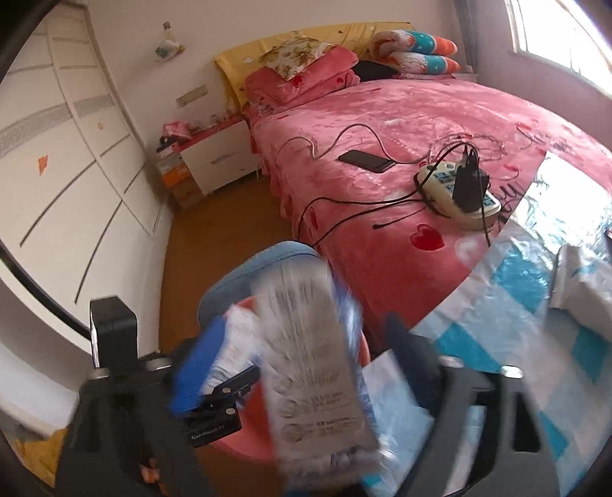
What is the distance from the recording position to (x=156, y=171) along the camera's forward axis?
5.274 ft

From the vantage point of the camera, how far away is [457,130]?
563 millimetres

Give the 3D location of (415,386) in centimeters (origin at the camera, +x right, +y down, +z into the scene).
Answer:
(4.1, 5.2, 7.4)

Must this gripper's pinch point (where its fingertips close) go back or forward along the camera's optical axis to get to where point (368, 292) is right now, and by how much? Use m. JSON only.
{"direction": "forward", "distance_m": 0.225}

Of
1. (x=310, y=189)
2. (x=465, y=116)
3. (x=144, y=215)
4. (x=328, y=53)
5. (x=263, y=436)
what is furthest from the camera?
(x=144, y=215)

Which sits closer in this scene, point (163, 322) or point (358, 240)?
point (358, 240)

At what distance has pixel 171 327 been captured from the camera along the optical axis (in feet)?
3.128

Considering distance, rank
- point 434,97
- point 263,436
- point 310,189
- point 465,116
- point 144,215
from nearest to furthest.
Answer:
point 263,436 → point 310,189 → point 465,116 → point 434,97 → point 144,215

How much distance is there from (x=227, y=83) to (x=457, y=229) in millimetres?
1877

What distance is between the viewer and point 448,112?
0.677 meters

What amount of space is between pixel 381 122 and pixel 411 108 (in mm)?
222

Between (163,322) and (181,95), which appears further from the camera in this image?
(181,95)

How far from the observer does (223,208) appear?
1.502 metres

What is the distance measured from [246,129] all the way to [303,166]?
3.423 feet

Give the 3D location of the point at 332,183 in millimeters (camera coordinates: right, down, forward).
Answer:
(54, -153, 502)

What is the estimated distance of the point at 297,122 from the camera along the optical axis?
914mm

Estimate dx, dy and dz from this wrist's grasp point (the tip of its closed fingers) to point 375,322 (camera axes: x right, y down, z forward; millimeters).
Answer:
(101, 68, 206)

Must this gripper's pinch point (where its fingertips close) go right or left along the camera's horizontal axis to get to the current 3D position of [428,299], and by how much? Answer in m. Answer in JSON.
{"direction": "right", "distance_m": 0.150}

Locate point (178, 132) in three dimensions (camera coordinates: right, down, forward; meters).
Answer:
(-0.964, -0.894, 1.391)

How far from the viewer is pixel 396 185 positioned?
1.406 feet

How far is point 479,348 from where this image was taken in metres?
0.126

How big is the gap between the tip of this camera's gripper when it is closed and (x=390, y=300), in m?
0.217

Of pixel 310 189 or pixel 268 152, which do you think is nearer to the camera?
pixel 310 189

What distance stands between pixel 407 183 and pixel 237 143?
135.8 cm

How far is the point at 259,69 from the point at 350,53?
605mm

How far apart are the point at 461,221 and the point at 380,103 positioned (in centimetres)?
87.6

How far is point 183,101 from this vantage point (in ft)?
4.518
